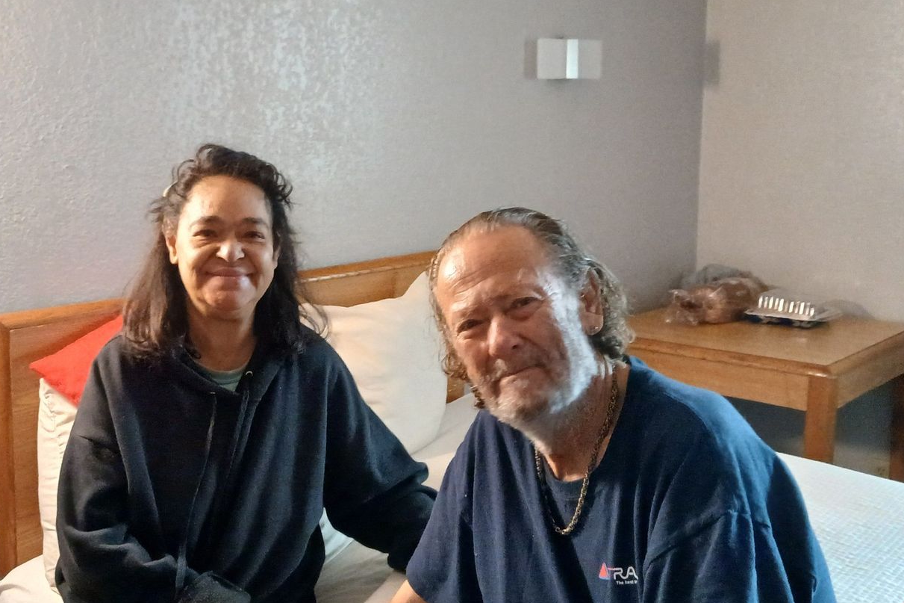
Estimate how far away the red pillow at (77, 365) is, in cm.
198.3
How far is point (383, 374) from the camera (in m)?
2.346
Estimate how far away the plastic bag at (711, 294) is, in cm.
343.9
